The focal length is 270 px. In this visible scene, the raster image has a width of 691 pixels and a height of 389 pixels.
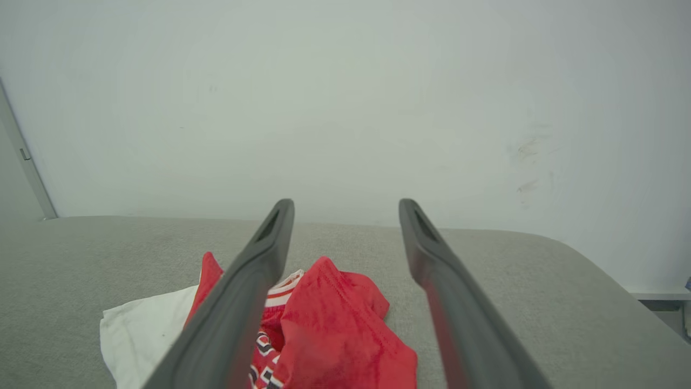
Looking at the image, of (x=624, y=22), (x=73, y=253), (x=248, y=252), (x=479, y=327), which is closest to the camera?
(x=479, y=327)

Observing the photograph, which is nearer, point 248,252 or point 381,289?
point 248,252

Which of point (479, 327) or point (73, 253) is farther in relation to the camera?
point (73, 253)

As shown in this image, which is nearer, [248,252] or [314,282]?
[248,252]

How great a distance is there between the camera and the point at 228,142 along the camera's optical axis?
2.189 feet

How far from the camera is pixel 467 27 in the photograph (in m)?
0.522

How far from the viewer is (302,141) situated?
2.115ft

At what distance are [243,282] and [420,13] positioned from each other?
62.2 centimetres

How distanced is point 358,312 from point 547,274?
0.935ft

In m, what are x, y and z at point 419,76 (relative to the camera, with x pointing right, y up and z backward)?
(0.164, 0.250, -0.565)

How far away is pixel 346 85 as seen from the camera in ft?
1.929

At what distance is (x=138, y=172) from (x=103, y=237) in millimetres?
348

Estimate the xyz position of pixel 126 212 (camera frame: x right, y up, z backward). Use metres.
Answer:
(-0.667, -0.062, -0.788)

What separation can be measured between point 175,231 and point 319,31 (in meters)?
0.495

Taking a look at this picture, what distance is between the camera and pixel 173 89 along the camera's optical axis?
0.638 metres

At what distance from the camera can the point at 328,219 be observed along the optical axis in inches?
27.93

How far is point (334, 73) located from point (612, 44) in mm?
573

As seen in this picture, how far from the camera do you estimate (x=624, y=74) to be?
51.4cm

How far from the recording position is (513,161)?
1.979 ft

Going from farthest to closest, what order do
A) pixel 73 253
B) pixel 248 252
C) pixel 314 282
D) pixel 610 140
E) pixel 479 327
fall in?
1. pixel 610 140
2. pixel 73 253
3. pixel 314 282
4. pixel 248 252
5. pixel 479 327

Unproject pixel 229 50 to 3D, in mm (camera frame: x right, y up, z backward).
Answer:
(-260, 323, -591)

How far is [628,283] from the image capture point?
0.684 m

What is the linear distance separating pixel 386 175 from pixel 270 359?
521 mm
